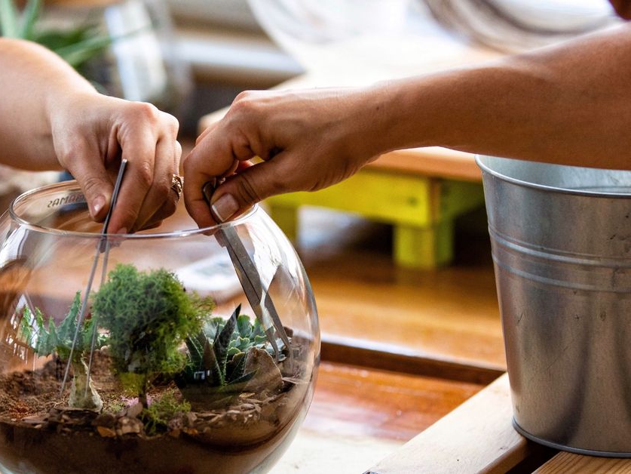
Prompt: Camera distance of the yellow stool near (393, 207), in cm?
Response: About 163.2 cm.

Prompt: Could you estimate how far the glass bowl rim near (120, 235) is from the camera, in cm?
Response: About 110.9 cm.

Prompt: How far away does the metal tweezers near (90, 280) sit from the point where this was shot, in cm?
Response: About 110.8 cm.

